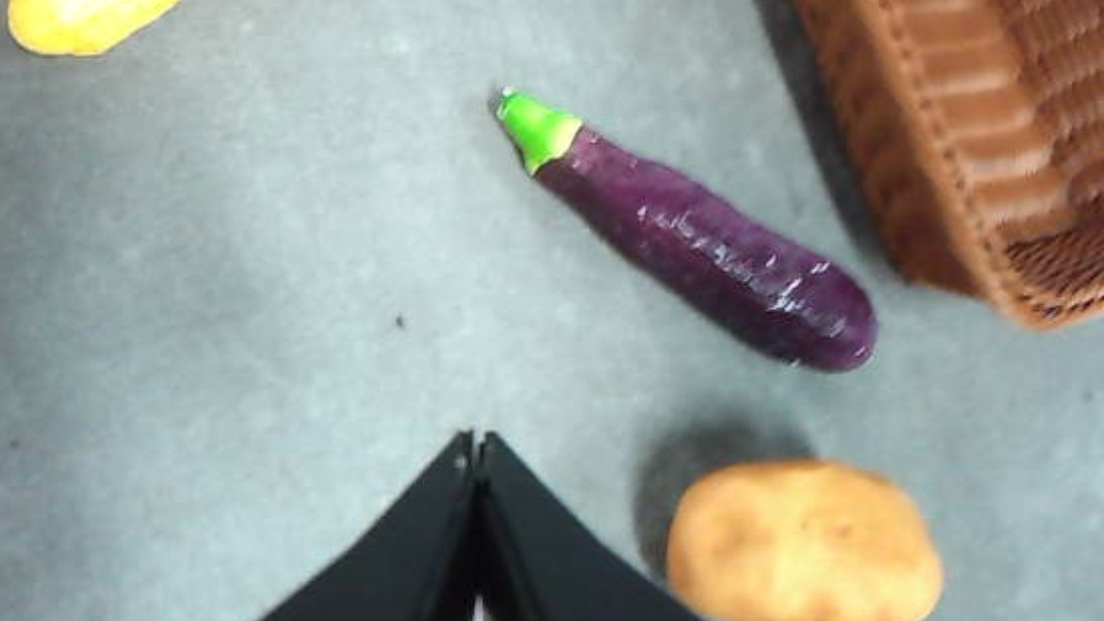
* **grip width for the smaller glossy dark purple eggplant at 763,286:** 1.4 inches
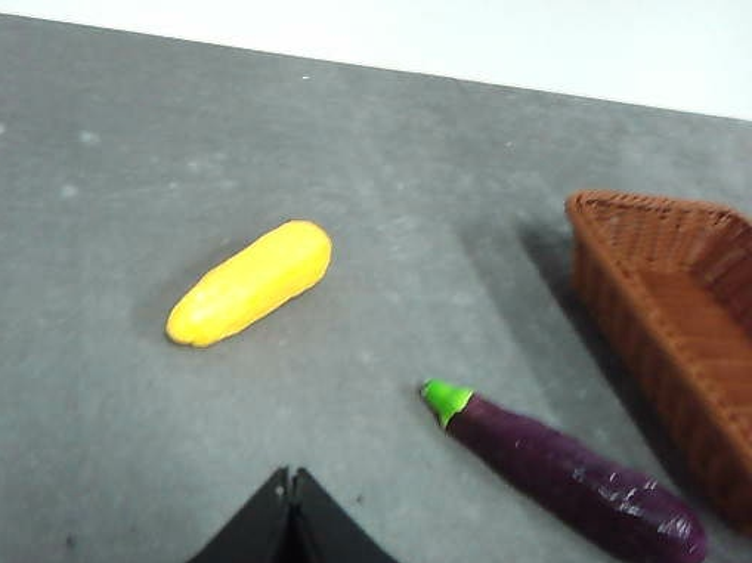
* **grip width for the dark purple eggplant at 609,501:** 1.6 inches
